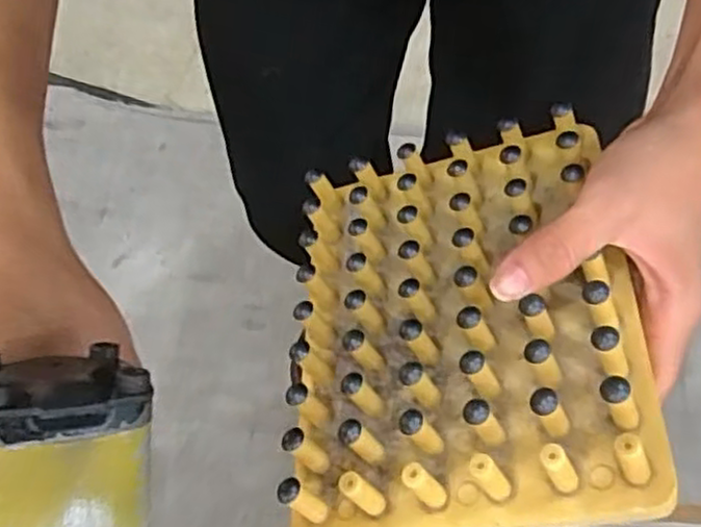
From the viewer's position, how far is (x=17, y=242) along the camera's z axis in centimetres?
24.6

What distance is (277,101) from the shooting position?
582 millimetres

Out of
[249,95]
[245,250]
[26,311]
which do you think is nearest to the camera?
[26,311]

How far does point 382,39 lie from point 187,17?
116.9 centimetres

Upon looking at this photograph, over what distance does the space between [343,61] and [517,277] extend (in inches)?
11.62

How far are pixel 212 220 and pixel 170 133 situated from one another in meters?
0.167

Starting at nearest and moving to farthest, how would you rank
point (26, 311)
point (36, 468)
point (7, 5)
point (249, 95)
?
point (36, 468) < point (26, 311) < point (7, 5) < point (249, 95)

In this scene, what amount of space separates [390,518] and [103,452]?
0.161 metres

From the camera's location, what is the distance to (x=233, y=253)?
4.005 ft

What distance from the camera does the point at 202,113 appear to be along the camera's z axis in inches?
50.80

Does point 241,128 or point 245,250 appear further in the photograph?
point 245,250

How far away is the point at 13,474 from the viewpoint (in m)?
0.175

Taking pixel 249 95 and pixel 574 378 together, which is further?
pixel 249 95

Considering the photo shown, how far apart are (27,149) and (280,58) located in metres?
0.320

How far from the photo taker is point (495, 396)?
323mm

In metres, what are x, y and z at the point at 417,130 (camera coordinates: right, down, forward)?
(0.057, -0.113, 0.635)

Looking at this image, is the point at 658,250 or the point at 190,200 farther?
the point at 190,200

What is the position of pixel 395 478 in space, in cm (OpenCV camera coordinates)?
(2.0, 9.3, 32.5)

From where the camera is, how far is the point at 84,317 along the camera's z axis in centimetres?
24.3

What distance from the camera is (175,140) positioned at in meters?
1.261

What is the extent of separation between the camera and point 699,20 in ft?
1.160

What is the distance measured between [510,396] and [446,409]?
0.030 metres

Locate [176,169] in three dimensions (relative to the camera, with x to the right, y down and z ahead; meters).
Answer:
(-0.288, -0.156, 1.247)
